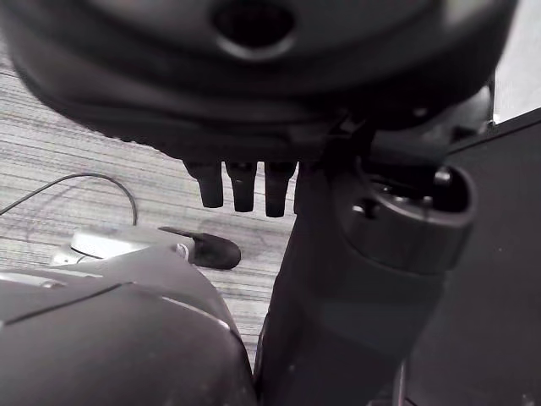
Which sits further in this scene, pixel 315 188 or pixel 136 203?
pixel 136 203

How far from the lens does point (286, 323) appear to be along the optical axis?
7.9 centimetres

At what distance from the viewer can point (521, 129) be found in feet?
0.949

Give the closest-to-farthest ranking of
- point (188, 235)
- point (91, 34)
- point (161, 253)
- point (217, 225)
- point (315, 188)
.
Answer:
point (91, 34), point (315, 188), point (161, 253), point (188, 235), point (217, 225)

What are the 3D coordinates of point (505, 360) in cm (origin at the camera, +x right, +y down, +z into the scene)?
(25.5, 16.2, 27.4)

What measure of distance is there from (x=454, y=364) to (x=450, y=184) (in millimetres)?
394

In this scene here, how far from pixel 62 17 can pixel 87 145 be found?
674 mm

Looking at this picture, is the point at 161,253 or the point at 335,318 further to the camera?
the point at 161,253

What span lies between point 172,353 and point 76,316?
0.125 feet

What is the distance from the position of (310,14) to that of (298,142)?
2.7cm

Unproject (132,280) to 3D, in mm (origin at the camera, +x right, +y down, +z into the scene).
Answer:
(-77, 38, 142)

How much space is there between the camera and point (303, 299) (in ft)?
0.238

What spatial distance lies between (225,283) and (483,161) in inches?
20.01

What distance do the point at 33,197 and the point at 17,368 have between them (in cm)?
65.6

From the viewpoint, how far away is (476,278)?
12.52 inches

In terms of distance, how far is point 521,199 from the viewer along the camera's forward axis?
281 millimetres

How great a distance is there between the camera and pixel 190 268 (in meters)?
0.214

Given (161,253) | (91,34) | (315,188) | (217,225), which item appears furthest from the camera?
(217,225)

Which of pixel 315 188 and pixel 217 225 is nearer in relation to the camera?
pixel 315 188

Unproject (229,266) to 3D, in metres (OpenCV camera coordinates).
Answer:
(-0.094, 0.125, 0.577)

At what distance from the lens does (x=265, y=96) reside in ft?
0.165

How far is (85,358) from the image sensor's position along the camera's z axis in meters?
0.079

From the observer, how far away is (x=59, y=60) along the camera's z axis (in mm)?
49
